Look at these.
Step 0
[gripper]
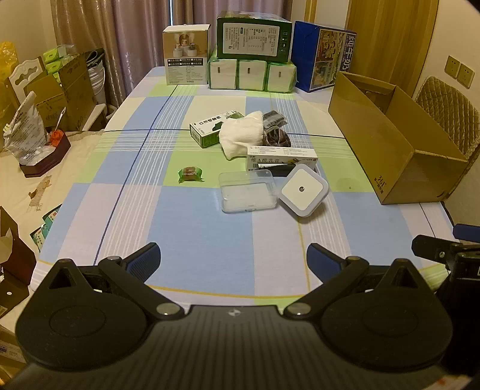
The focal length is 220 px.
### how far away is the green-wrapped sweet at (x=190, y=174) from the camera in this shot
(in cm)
36.8 cm

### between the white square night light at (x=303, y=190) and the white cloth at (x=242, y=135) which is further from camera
the white cloth

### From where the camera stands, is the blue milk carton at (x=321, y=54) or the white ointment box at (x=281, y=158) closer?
the white ointment box

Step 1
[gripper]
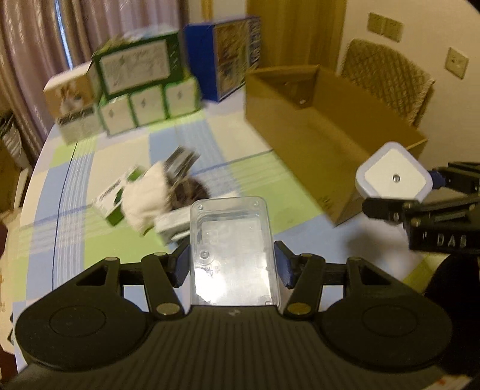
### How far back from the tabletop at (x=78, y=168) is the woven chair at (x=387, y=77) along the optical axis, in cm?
20.1 cm

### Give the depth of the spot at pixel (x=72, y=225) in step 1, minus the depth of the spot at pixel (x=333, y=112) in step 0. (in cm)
-20.6 cm

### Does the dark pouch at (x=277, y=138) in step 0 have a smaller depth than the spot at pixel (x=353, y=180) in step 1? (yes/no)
no

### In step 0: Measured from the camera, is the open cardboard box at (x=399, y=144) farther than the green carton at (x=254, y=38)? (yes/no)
no

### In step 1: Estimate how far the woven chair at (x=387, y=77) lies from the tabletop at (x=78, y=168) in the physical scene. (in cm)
104.7 cm

